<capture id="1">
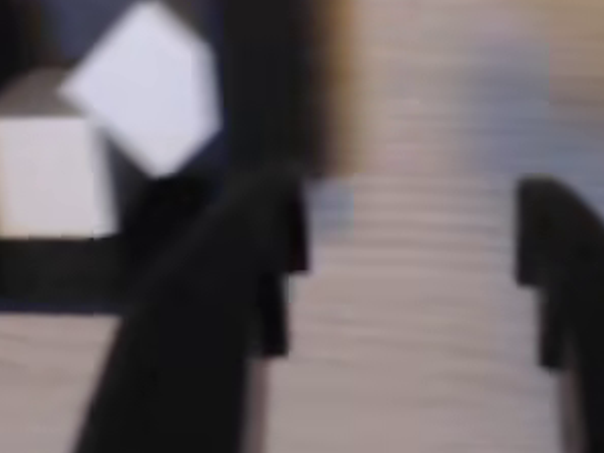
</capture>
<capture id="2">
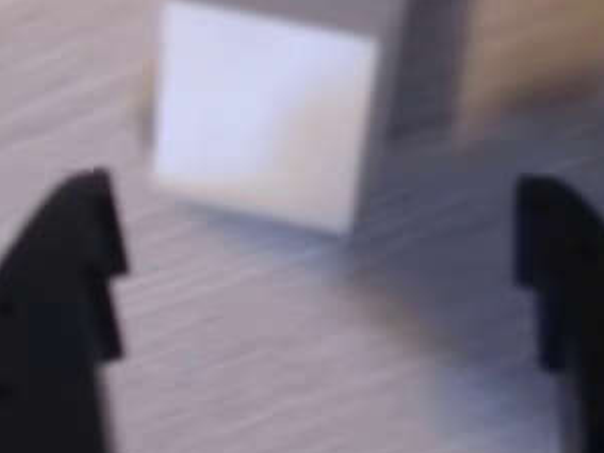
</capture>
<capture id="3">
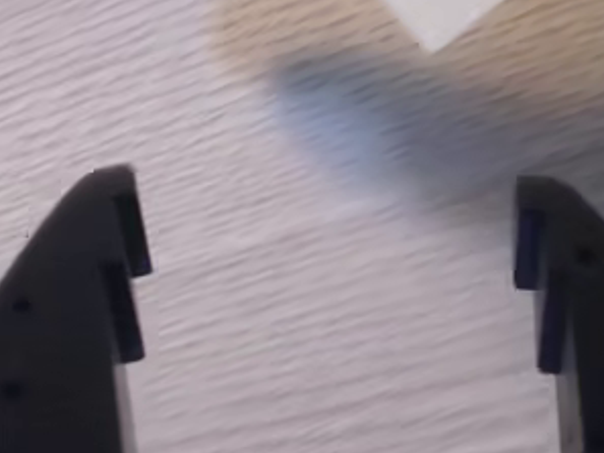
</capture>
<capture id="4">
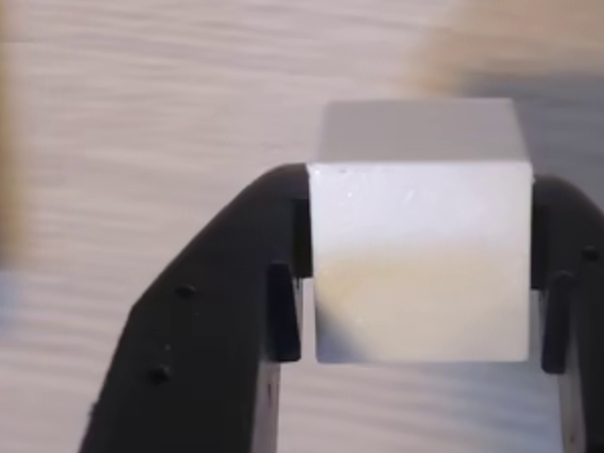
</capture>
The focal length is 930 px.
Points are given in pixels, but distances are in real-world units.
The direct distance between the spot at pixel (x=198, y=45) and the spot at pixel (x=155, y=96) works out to 1.3 centimeters.
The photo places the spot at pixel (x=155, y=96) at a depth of 17.8 centimeters.
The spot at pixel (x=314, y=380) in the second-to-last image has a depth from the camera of 16.8 centimeters.
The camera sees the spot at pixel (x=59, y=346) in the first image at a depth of 22.2 centimeters.
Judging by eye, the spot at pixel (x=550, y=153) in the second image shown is 12.0 centimeters from the camera.
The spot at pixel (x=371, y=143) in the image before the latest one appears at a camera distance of 15.1 centimeters.
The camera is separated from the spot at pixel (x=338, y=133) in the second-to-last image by 15.2 centimeters.
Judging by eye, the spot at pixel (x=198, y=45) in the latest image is 17.4 centimeters from the camera.
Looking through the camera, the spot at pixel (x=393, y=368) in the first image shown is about 21.2 centimeters away.
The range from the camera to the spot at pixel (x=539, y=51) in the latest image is 16.0 centimeters.
